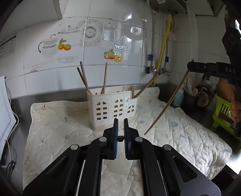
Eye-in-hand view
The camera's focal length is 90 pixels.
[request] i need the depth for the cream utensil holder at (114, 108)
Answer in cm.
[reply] About 32.1 centimeters.
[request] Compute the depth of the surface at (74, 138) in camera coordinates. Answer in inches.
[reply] About 10.4 inches.
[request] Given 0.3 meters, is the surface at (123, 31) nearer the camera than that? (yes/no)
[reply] No.
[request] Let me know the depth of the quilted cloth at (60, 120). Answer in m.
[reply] About 0.334 meters.
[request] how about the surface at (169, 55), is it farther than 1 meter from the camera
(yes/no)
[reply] No.
